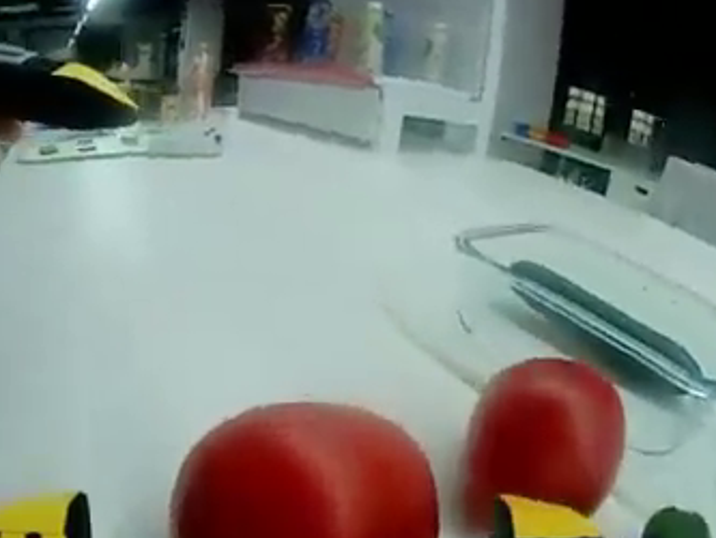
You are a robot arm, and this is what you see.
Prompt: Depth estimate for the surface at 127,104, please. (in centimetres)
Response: 17.1 cm

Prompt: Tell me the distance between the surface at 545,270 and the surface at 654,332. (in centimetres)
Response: 9.4 cm

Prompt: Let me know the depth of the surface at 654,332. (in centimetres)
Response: 24.8 cm

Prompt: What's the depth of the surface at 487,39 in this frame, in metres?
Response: 1.050 m

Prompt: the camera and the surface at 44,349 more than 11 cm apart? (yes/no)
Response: yes

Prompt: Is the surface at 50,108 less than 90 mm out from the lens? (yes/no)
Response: no

